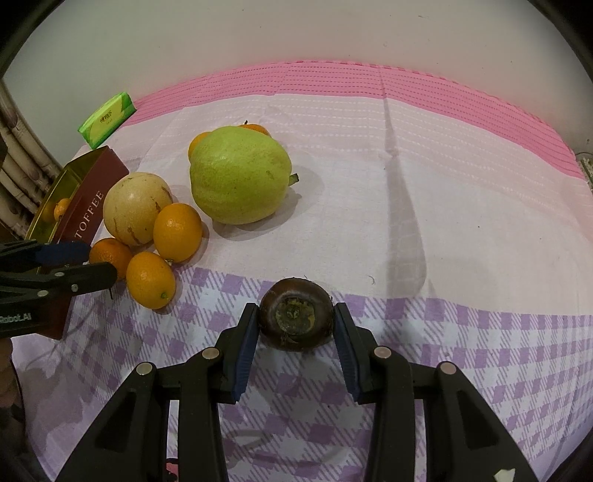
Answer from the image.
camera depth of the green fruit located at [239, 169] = 11.1 cm
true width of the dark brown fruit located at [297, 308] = 3.6 cm
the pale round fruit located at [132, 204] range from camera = 12.8 cm
